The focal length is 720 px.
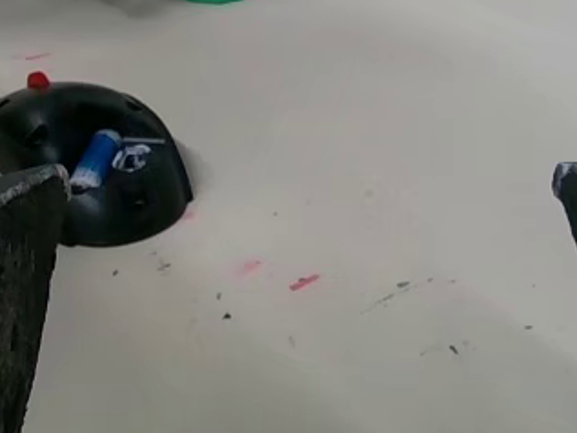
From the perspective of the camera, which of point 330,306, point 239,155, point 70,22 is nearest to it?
point 330,306

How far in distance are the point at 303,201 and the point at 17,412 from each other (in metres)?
0.190

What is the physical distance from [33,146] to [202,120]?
84 millimetres

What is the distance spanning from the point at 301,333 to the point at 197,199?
0.078 meters

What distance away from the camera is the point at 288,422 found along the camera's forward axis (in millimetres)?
184

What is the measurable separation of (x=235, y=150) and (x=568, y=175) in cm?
20.4

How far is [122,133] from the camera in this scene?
0.261 m

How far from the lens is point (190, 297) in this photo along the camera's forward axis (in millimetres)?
222

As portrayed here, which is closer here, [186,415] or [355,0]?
[186,415]

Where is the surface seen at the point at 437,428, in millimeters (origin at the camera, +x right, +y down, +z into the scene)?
(37, 52, 185)

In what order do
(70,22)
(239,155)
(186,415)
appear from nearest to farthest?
1. (186,415)
2. (239,155)
3. (70,22)

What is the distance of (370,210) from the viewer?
0.864ft

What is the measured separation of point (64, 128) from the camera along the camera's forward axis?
257 mm

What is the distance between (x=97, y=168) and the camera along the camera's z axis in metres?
0.246

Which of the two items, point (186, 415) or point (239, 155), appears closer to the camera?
point (186, 415)

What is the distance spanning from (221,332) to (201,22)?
0.852 feet

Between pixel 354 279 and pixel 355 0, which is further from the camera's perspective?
pixel 355 0

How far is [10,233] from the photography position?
0.263ft

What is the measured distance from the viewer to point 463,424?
0.186 meters

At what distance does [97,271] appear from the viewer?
0.754 feet

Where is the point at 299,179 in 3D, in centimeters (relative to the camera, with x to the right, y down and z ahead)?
(0.4, -1.5, 28.0)

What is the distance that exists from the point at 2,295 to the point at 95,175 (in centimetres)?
17.1

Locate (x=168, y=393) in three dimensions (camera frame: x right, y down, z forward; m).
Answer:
(-0.032, 0.046, 0.189)
